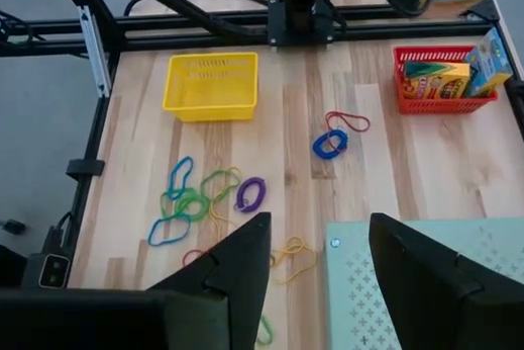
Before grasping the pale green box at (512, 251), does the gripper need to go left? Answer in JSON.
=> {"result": false}
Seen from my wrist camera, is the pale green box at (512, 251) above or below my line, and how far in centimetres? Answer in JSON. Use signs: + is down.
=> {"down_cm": 14.3}
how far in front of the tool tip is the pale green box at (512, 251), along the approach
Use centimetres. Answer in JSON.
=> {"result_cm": 19.4}
